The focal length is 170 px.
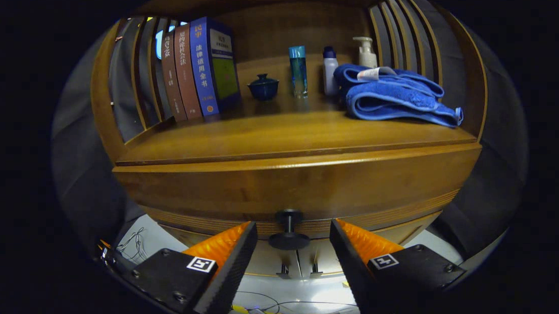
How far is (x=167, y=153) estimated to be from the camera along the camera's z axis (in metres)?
0.174

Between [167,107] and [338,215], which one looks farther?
[167,107]

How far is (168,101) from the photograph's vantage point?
0.329 meters

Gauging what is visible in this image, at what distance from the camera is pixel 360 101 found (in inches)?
7.67

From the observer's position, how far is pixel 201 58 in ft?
0.898

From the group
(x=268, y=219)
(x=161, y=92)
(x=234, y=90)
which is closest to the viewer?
(x=268, y=219)

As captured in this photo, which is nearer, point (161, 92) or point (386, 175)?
point (386, 175)

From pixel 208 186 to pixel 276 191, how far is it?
66mm

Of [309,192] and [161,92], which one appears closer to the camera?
[309,192]

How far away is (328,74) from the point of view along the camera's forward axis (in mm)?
353

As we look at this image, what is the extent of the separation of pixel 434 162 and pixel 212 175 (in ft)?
0.723

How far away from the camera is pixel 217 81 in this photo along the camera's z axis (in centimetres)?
33.5

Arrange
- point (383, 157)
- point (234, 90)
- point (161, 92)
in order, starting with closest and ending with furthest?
point (383, 157)
point (161, 92)
point (234, 90)

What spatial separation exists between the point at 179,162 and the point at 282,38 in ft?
1.649

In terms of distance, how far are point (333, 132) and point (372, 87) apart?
0.099 m

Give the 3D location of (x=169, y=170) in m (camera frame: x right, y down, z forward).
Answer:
(-0.116, 0.016, 0.147)

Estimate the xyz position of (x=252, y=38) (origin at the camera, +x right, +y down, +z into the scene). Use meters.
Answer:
(-0.099, -0.438, 0.392)

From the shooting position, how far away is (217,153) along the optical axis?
15.4 centimetres

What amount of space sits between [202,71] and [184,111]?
12.0cm

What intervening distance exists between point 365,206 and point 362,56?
1.432 ft

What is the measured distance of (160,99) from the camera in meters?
0.306

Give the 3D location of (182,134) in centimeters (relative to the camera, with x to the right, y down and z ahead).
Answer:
(-16.3, -4.2, 24.0)

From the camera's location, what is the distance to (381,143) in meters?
0.132
